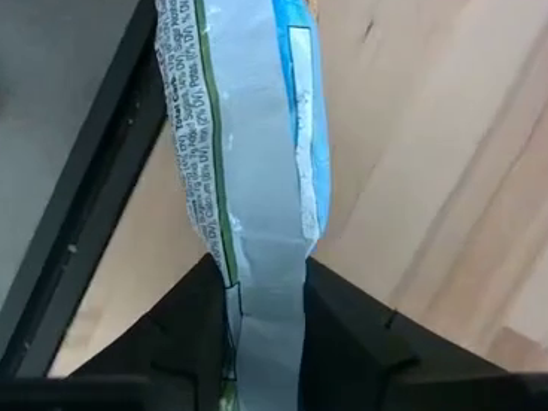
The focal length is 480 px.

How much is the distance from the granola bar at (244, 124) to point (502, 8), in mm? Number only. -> 74
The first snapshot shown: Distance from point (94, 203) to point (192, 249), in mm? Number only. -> 29
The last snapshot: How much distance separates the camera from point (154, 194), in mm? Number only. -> 123
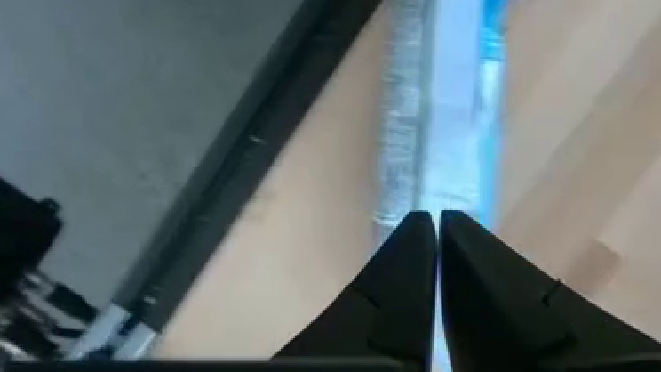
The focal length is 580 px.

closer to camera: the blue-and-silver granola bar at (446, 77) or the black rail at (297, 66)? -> blue-and-silver granola bar
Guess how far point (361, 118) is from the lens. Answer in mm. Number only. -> 180
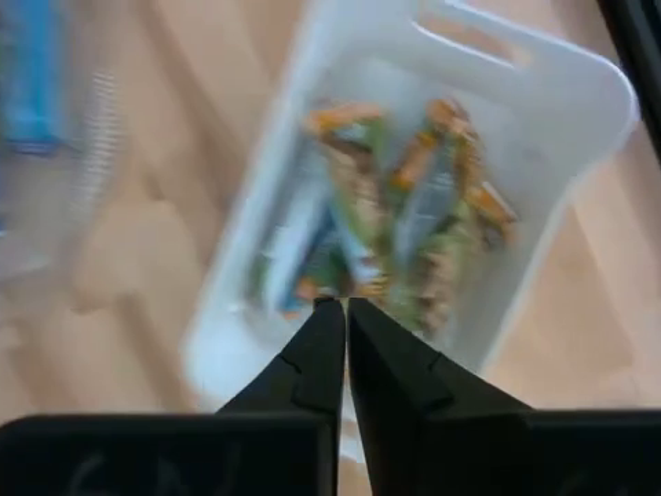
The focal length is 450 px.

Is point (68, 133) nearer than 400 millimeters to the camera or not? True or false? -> true
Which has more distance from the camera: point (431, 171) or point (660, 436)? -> point (431, 171)
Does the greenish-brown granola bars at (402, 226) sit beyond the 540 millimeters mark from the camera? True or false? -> false
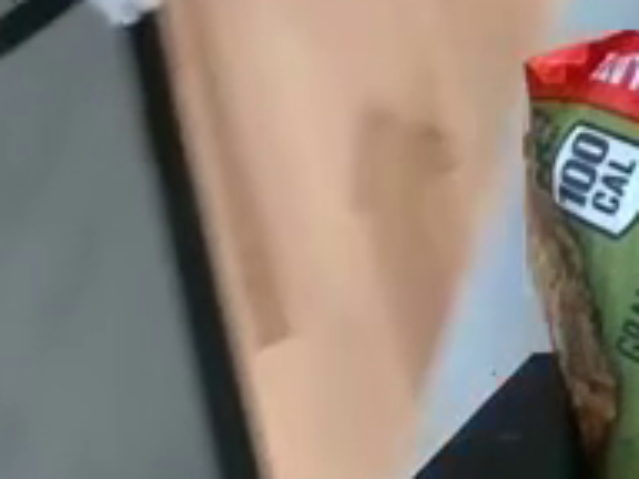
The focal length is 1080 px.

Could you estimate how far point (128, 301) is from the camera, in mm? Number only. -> 1673
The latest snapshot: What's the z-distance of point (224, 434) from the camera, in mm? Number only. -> 361
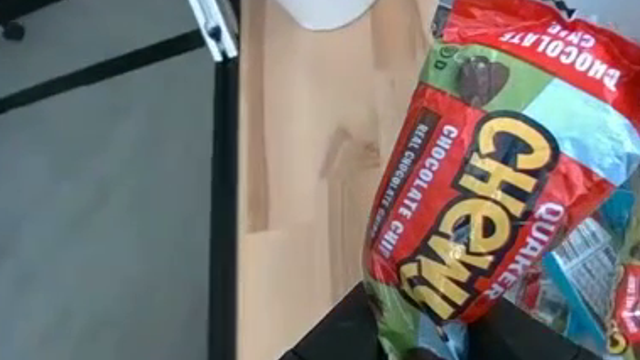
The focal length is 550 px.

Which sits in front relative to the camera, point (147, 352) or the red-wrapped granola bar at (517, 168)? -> red-wrapped granola bar at (517, 168)
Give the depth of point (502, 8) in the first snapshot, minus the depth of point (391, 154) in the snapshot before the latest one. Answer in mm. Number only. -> -207
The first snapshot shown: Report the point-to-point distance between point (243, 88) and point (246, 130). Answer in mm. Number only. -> 7
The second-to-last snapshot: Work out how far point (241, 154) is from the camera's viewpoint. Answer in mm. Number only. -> 364
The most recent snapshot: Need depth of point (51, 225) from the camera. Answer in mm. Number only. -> 1695
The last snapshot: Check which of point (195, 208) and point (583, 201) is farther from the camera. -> point (195, 208)
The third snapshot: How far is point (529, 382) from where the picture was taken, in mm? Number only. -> 277
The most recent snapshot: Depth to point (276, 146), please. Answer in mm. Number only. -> 353
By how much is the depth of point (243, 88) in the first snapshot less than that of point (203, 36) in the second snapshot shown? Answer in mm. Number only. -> 954
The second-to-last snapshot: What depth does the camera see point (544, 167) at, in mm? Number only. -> 93
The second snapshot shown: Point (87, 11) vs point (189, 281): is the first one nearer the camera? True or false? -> false
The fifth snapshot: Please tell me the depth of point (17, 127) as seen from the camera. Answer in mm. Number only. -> 1920
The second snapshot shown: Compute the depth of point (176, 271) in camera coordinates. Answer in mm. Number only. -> 197
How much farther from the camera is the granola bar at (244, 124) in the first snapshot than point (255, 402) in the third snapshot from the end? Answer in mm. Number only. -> 24
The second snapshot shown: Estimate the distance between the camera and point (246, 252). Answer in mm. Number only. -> 191
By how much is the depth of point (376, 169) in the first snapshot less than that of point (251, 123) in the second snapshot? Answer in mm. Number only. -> 65
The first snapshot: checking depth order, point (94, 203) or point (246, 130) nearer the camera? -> point (246, 130)
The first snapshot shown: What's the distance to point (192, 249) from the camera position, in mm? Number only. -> 123
